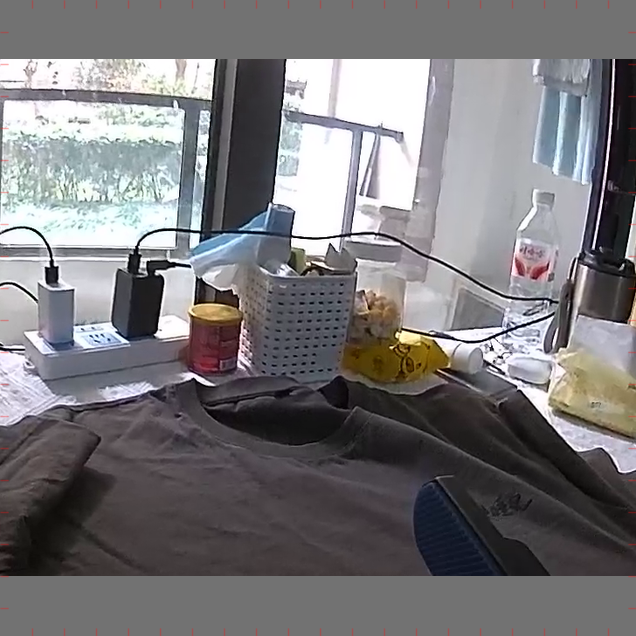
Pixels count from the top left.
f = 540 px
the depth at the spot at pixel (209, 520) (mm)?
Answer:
320
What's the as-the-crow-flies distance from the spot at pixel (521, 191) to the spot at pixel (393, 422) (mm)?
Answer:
2027
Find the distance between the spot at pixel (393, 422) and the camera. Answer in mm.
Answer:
442
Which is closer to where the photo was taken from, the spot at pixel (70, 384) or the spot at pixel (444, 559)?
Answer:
spot at pixel (444, 559)
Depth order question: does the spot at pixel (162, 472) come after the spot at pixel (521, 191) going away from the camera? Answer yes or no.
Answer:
no
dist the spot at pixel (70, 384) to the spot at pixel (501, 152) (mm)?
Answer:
2197
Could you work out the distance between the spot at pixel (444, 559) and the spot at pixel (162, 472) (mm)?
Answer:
299
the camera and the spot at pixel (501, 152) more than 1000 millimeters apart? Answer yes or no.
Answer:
yes
